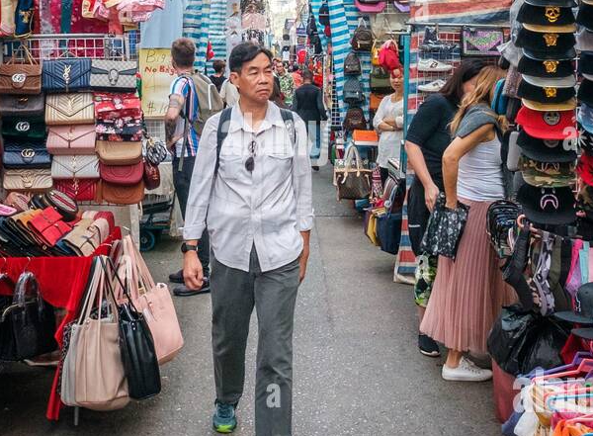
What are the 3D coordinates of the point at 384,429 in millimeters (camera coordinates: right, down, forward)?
(457, 1096, 4384)

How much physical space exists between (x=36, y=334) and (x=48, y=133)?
1.66m

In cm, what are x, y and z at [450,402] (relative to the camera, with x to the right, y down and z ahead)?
(86, 104, 475)

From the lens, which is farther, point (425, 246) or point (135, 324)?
point (425, 246)

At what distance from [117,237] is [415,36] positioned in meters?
3.34

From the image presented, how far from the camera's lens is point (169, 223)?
30.2 ft

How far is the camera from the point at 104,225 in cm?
482

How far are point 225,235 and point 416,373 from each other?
6.48 feet

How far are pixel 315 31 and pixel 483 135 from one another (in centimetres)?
1245

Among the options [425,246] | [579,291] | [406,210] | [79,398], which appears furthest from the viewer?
[406,210]

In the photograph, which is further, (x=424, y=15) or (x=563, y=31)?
(x=424, y=15)

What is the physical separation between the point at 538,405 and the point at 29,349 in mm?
2641

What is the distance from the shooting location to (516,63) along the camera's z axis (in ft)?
13.5

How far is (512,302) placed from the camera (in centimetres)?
490

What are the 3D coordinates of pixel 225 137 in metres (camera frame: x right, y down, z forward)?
(-0.33, -0.37, 3.84)

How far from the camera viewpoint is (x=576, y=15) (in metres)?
3.70

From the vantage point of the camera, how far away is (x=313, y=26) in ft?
55.6

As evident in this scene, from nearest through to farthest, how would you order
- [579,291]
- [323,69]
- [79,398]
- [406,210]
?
[579,291] < [79,398] < [406,210] < [323,69]

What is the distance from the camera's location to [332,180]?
47.3 feet

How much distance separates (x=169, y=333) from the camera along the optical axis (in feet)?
14.9

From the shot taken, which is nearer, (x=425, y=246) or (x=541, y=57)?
(x=541, y=57)

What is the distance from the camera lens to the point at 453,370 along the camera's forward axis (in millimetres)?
5062

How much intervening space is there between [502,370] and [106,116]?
3.04 metres
